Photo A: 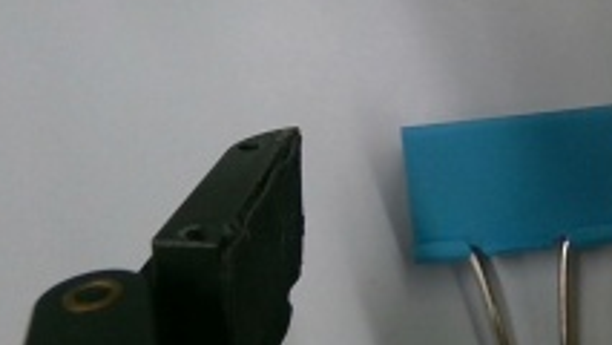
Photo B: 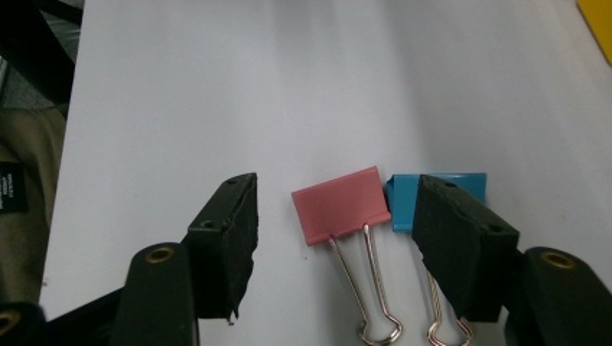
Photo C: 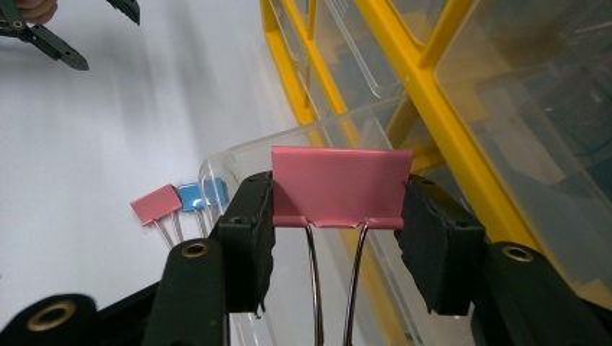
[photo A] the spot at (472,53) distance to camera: 0.14 meters
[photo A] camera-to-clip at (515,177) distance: 0.12 meters
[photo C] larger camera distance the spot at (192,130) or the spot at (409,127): the spot at (192,130)
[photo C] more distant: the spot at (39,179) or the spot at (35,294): the spot at (39,179)
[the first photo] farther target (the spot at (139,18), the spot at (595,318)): the spot at (139,18)
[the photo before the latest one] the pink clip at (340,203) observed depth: 0.14 meters
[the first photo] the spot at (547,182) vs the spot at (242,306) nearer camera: the spot at (242,306)
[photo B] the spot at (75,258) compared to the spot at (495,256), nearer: the spot at (495,256)
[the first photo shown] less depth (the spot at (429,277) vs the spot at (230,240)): the spot at (230,240)
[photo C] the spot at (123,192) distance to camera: 0.32 meters
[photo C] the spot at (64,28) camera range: 0.41 meters
